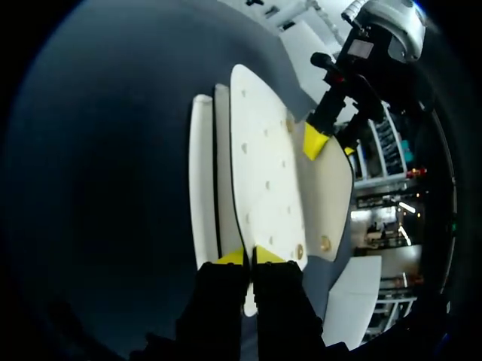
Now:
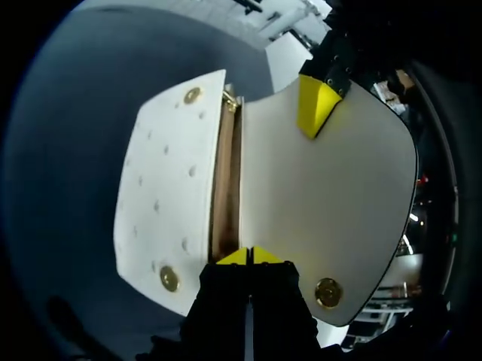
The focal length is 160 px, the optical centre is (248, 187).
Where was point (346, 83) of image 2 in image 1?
moved
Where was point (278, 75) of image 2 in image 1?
[298, 59]
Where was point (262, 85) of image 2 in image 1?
[286, 66]
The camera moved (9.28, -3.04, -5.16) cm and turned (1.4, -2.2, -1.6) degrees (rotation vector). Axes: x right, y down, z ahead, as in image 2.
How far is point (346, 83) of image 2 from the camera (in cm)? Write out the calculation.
In image 1: it moved, so can't triangulate
Depth ≈ 7.2 cm
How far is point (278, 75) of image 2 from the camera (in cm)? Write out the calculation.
In image 1: (298, 59)
Lens distortion: too large to triangulate
Depth ≈ 44.4 cm
